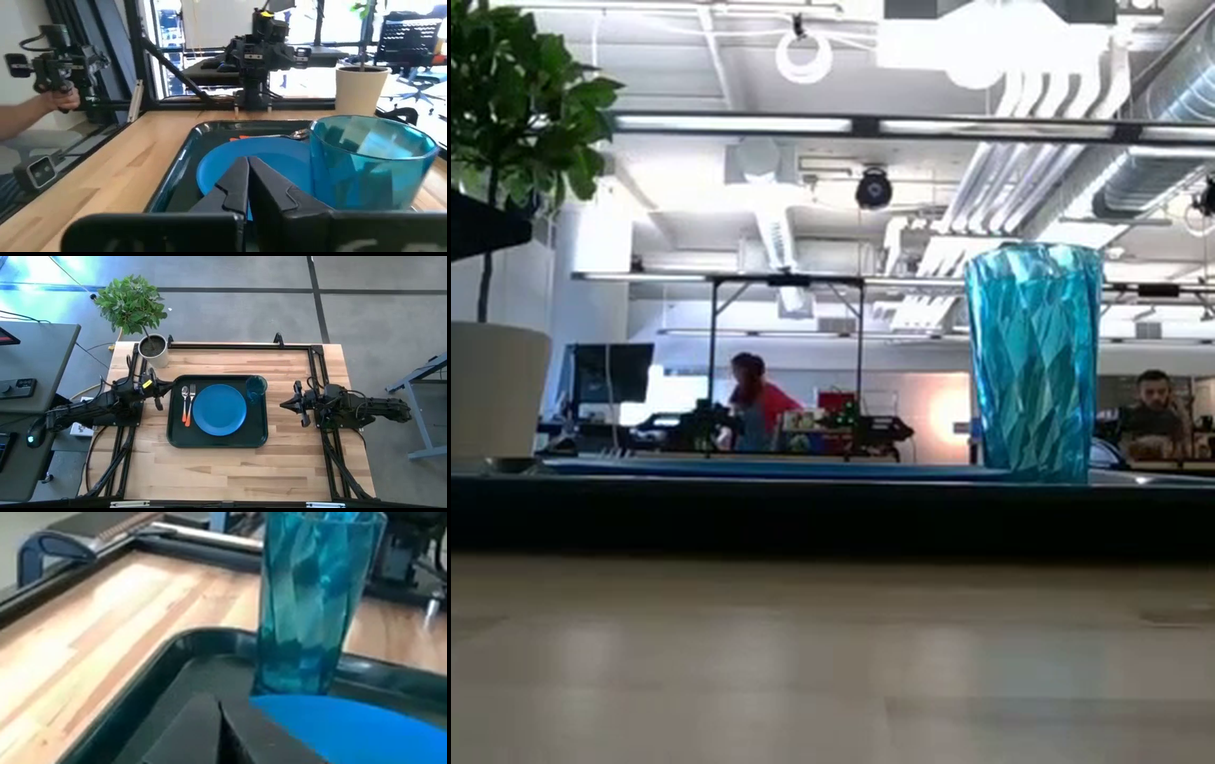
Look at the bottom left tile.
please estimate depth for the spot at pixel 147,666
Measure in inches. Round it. 17
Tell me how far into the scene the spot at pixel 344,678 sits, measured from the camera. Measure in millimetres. 513
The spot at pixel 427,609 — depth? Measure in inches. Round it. 28
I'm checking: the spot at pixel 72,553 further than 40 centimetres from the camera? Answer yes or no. yes
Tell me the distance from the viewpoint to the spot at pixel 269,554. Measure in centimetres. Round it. 43
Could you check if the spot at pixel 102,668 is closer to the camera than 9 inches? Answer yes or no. no
